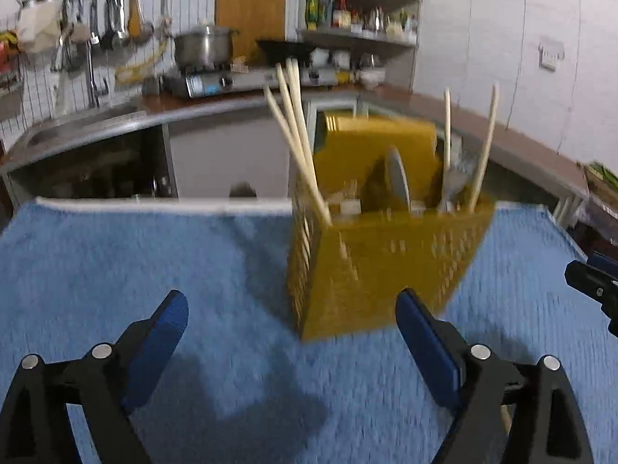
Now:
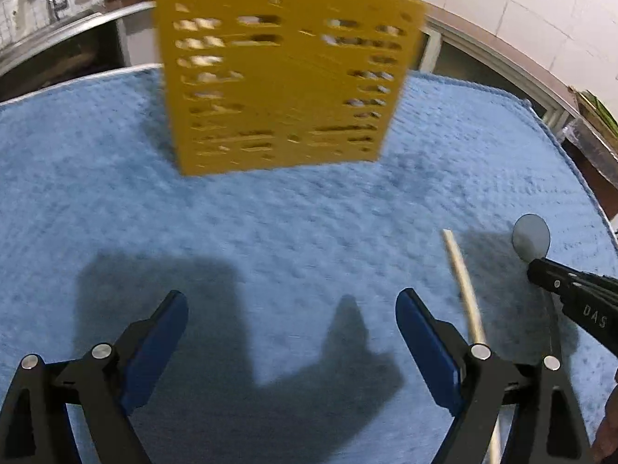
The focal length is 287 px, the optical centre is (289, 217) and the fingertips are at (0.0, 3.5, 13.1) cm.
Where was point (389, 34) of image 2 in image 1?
[467, 240]
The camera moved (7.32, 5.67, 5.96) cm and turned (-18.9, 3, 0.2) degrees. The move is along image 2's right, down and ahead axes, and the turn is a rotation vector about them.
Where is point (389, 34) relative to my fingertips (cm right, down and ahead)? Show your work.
Match in image 1: (467, 240)
Lens distortion: too large to triangulate
Estimated depth ≈ 13.3 cm
Right of the camera ≈ 5.7 cm
Down from the camera ≈ -10.5 cm
From the fingertips = (right, down, depth) - fingertips = (5.7, -10.5, 13.3) - (0.0, 3.5, 13.1) = (5.7, -14.0, 0.2) cm
Between the fingers? no
